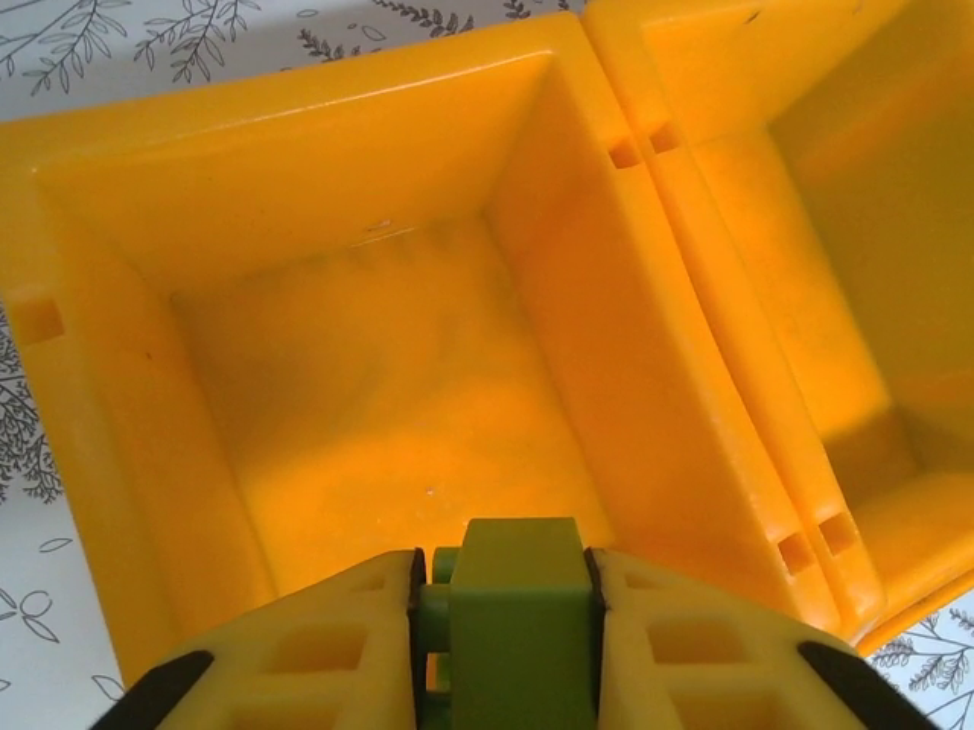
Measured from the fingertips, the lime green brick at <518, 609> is 2 centimeters away.
